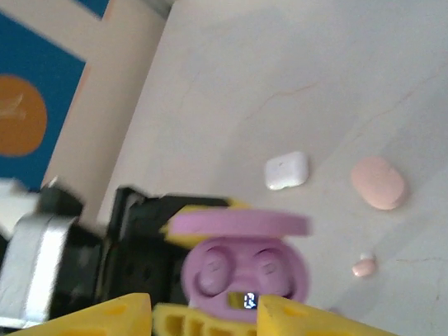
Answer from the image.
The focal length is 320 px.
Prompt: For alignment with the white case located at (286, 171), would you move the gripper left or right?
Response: right

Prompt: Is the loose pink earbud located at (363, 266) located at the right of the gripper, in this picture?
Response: Yes.

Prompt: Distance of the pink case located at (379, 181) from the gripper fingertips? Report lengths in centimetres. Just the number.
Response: 29.7

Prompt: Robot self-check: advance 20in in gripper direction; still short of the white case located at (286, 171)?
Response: No.

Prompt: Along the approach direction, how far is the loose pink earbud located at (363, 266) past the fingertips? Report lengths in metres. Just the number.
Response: 0.193

